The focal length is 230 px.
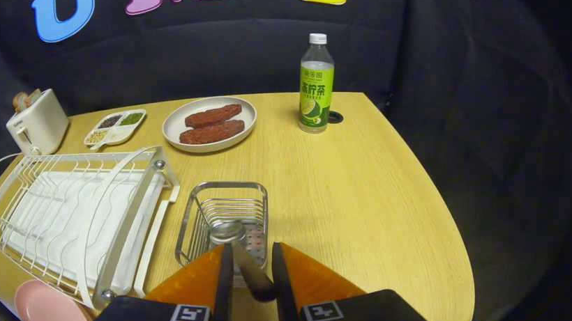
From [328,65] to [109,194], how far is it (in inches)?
16.83

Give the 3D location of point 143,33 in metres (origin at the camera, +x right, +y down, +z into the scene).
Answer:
(-0.375, -0.405, 0.442)

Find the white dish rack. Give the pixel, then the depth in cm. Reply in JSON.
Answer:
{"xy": [79, 216], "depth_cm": 23.4}

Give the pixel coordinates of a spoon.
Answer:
(228,233)

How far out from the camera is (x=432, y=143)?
0.666 m

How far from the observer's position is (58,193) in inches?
10.25

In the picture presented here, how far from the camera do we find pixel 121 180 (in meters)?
0.293

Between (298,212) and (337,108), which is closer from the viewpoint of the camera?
(298,212)

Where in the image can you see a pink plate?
(47, 315)

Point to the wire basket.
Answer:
(221, 197)

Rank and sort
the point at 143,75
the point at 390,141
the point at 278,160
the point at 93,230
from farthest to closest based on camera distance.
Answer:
the point at 143,75 > the point at 390,141 > the point at 278,160 > the point at 93,230

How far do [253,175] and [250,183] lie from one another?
0.137 m

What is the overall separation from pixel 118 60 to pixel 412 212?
80.7cm

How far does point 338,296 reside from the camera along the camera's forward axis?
0.263ft

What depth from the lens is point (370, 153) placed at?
0.386 m

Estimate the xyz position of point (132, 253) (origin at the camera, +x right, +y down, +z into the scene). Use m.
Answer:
(-0.181, 0.134, 0.210)

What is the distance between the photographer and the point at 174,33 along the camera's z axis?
0.470 m

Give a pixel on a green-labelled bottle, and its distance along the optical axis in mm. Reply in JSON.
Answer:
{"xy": [316, 83], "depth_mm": 364}

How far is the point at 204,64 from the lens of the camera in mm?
556

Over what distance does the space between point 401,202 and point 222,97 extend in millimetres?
441

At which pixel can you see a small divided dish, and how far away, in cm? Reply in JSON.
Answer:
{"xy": [115, 127], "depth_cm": 42.6}

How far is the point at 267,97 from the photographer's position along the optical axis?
0.561 metres

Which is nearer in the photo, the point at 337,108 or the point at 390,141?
the point at 390,141
